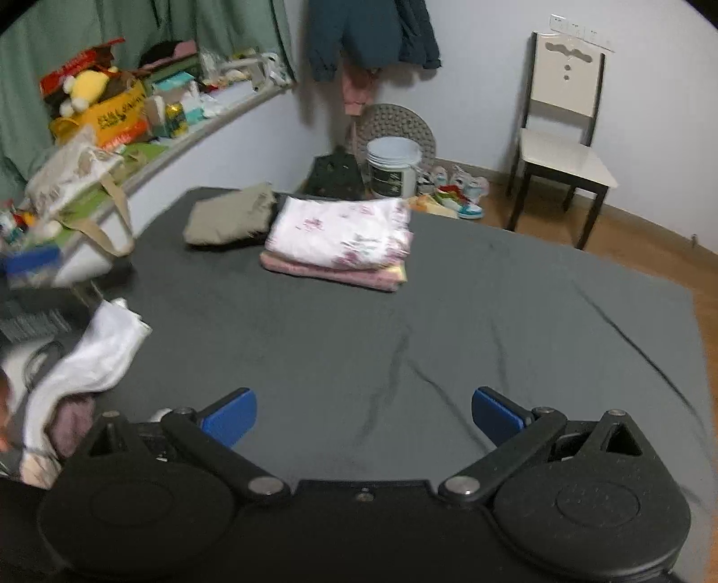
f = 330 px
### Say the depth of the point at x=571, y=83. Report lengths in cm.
It's about 99.7 cm away.

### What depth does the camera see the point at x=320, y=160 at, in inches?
Close to 56.2 in.

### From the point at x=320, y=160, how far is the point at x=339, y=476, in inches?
Best guess: 55.2 in.

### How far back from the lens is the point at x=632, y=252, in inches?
50.3 in from the camera.

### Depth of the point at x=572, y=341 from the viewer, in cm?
It's 49.3 cm away.

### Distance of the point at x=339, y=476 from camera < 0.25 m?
Nope.

